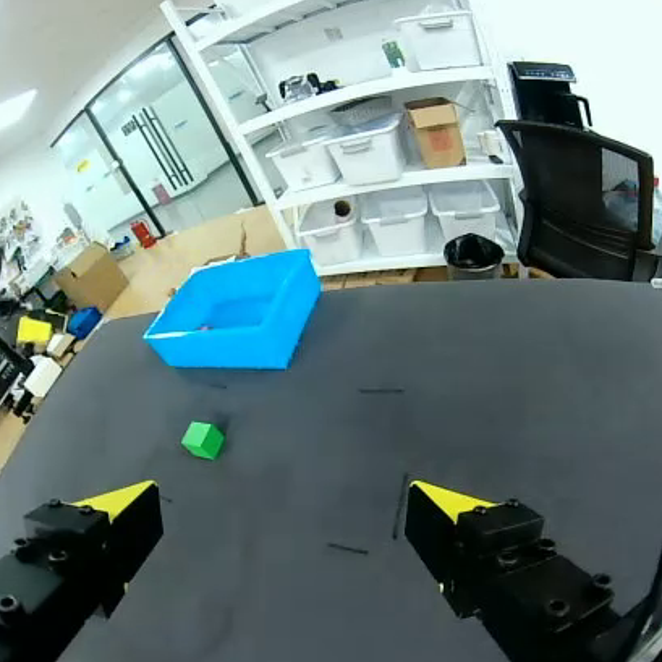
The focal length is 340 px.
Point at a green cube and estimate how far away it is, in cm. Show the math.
Pixel: (203, 437)
Opposite edges: (186, 431), (223, 449)
Size in the image = sqrt((223 - 186)^2 + (449 - 431)^2) = 41 px
Actual size ≈ 4.5 cm
Distance from the camera = focal length * actual size / size in the image = 340 * 4.5 / 41 = 37.3 cm
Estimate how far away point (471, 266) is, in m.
1.226
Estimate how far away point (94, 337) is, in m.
0.759
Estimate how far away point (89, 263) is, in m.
2.699
